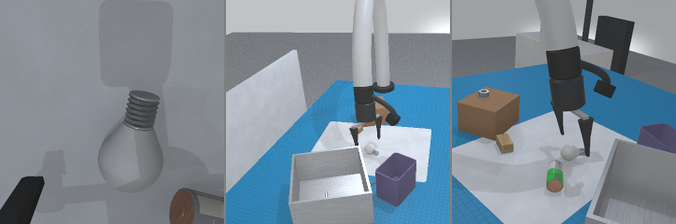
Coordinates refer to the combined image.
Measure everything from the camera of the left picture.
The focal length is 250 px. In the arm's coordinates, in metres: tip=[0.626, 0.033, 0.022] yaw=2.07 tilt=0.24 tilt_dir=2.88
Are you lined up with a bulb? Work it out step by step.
Bulb: at (133, 147)
Where the gripper would land: (154, 165)
Error right in the picture ≈ -0.009 m
Error up in the picture ≈ 0.008 m
Picture right, in the arm's axes = (cos(yaw), sin(yaw)) = (cos(2.07), sin(2.07)) = (-0.479, 0.878)
Picture up, in the arm's axes = (-sin(yaw), cos(yaw)) = (-0.878, -0.479)
Move = error right × picture right + error up × picture up = -0.009 × (-0.479, 0.878) + 0.008 × (-0.878, -0.479) = (-0.003, -0.012) m
Target = tip + move = (0.626, 0.033) + (-0.003, -0.012) = (0.623, 0.021) m
Length of the move = √((-0.003)² + (-0.012)²) = 0.012 m
Lined up (within 0.02 m)? 0.012 < 0.02, so yes
